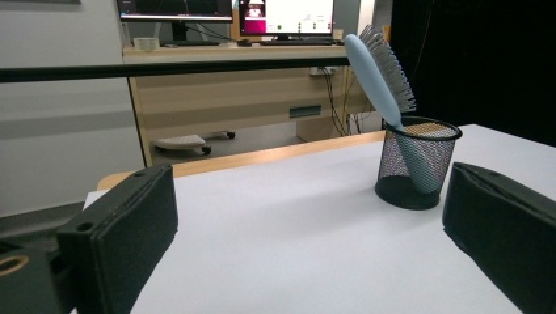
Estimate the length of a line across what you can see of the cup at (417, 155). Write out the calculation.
Real span ≈ 12.2 cm
Endpoints: (411, 208), (423, 118)
Span in the image = √((423 - 411)² + (208 - 118)²) = 91 px
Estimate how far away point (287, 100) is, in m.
1.61
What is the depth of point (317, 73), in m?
1.61
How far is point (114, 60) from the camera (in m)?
1.19
